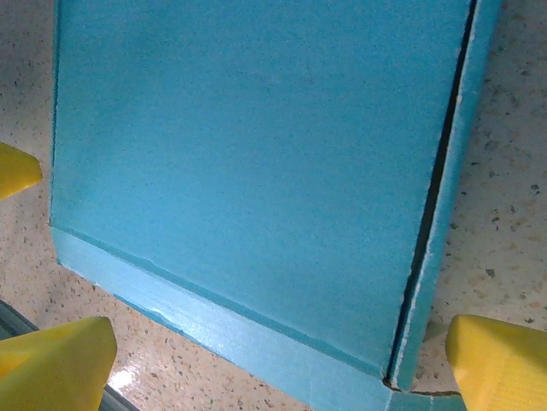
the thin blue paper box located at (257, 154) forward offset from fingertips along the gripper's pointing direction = 4.2 centimetres
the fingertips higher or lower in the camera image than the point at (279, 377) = higher
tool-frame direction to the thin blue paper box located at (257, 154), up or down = up
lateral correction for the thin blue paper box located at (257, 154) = 0.7 centimetres to the left
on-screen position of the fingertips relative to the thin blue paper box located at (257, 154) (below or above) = below
